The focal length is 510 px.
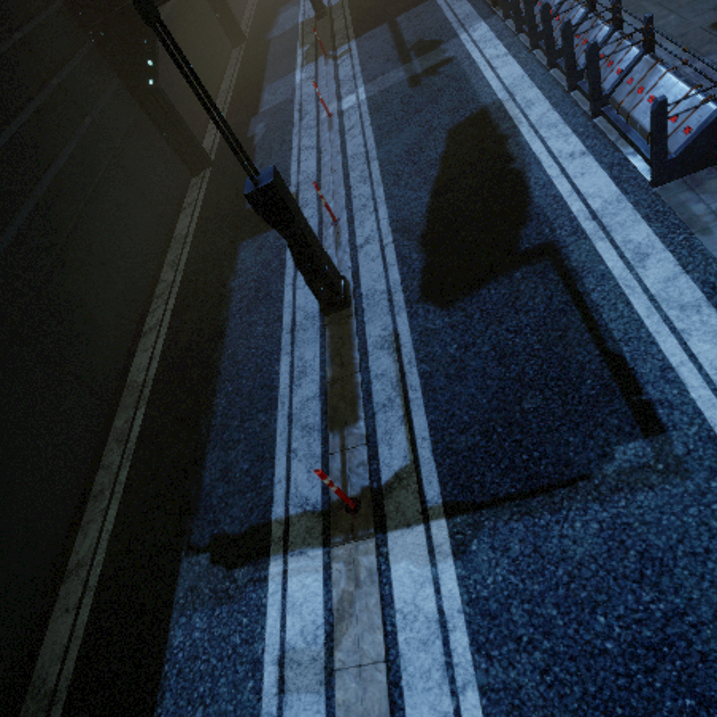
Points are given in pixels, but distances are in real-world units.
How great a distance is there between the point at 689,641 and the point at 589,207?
19.0 feet

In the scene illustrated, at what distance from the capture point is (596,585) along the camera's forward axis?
4.64 metres

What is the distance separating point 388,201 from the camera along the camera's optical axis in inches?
396

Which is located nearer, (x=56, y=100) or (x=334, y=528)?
(x=334, y=528)

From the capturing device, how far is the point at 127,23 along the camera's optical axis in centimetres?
1234

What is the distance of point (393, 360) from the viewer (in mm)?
7385

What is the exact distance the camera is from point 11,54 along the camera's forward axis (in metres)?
9.86

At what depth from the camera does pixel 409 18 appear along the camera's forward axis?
1613 cm

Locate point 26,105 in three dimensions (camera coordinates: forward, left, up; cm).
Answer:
(1008, 661, 503)

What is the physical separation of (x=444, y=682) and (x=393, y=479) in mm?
2170

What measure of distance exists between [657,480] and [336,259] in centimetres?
640

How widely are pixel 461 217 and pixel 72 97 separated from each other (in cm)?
915

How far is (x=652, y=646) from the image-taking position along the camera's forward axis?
422 cm

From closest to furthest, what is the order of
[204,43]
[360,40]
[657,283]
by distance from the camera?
[657,283], [360,40], [204,43]

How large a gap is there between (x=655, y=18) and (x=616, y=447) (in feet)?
31.5

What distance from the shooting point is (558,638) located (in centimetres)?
451

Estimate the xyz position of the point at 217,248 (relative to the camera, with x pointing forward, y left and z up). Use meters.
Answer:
(11.87, 3.31, 2.57)

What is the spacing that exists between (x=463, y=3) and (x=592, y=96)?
8.79 meters

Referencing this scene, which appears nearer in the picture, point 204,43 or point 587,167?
point 587,167

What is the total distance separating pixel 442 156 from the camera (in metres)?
10.2

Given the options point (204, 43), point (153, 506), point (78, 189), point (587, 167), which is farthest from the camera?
point (204, 43)

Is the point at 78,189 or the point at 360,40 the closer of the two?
the point at 78,189

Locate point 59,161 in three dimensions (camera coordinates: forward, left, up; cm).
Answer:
(1023, 603, 398)
